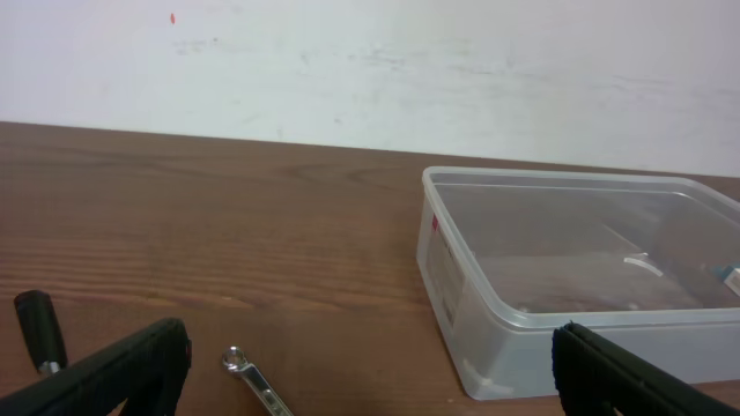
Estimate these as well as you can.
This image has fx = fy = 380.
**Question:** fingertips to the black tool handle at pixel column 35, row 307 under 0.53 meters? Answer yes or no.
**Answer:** Yes.

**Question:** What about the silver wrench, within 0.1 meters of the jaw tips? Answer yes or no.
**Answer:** No.

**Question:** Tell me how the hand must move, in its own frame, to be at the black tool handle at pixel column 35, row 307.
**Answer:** Left by 0.250 meters, down by 0.115 meters, forward by 0.144 meters.

